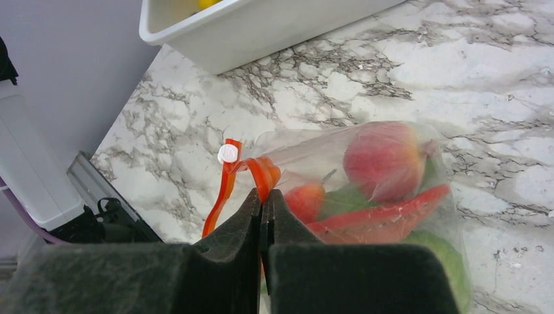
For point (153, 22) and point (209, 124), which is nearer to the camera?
point (153, 22)

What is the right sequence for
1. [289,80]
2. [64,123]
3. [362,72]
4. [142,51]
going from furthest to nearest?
[142,51]
[64,123]
[289,80]
[362,72]

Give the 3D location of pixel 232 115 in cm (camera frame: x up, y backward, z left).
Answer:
(7.6, -49.3, 8.0)

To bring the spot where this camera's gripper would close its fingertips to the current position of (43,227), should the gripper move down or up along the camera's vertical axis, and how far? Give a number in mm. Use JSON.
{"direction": "down", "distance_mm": 72}

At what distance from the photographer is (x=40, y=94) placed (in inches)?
21.65

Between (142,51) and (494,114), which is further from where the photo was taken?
(142,51)

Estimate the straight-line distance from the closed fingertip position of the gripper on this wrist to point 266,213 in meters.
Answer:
0.043

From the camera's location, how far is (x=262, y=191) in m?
0.130

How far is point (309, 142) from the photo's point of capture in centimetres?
41.0

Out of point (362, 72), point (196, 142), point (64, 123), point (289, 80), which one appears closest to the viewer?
point (362, 72)

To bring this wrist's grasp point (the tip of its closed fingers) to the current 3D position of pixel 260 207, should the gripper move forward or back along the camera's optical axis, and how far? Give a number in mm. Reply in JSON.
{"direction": "back", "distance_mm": 35}

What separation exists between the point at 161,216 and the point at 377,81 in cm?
41.7

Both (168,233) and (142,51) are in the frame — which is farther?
(142,51)

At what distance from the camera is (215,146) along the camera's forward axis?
489 mm

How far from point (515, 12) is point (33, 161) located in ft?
2.029

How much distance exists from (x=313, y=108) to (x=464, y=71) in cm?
20.1

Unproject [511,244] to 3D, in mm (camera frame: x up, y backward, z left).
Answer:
(-88, -285, -237)

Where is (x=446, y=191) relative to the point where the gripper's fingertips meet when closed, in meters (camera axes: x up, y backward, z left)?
(-0.018, -0.162, -0.192)

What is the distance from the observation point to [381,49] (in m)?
0.410

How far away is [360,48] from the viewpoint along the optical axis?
0.426 meters

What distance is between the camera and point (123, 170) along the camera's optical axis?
0.576 metres

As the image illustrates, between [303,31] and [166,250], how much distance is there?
46.0 centimetres

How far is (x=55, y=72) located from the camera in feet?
1.813

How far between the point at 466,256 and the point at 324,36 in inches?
14.43

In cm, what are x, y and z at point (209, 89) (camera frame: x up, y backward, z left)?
(13.2, -53.8, 13.3)

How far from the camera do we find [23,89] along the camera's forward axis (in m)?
0.529

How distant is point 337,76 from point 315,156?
0.420ft
